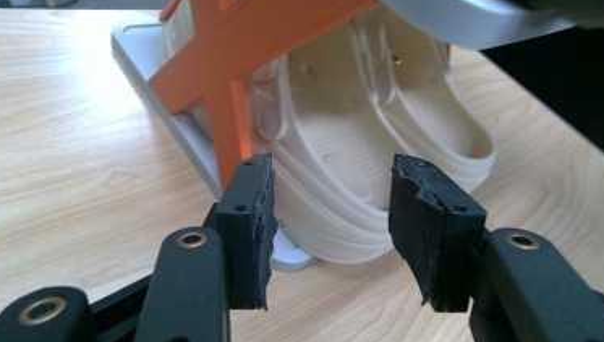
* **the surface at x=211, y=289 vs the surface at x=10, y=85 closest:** The surface at x=211, y=289
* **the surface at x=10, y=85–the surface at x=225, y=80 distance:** 166 mm
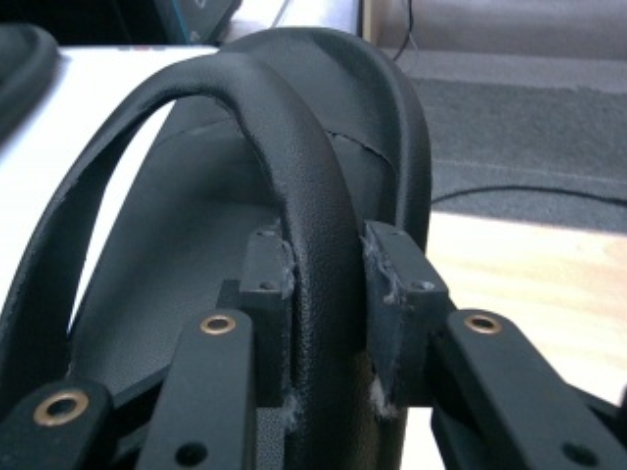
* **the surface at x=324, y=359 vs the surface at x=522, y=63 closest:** The surface at x=324, y=359
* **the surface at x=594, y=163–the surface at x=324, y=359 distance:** 1405 mm
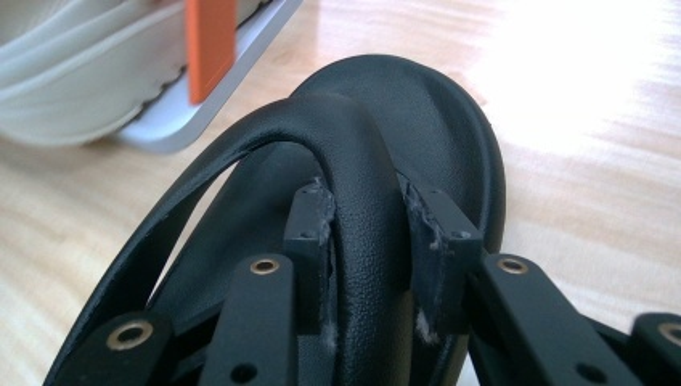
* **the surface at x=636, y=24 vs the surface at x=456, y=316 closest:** The surface at x=456, y=316
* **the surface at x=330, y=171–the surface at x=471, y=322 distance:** 47 mm
